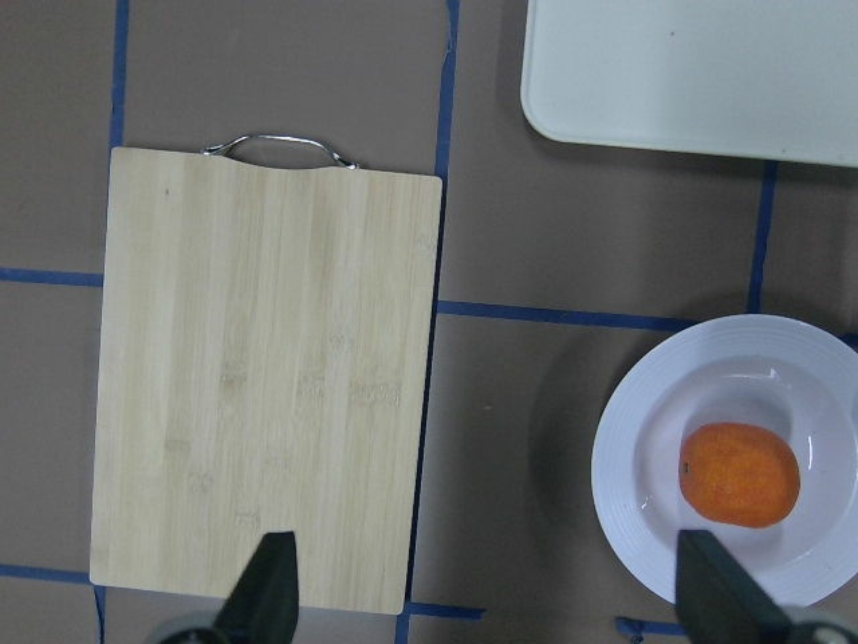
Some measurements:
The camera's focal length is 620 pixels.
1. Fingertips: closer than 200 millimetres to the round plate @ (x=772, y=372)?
no
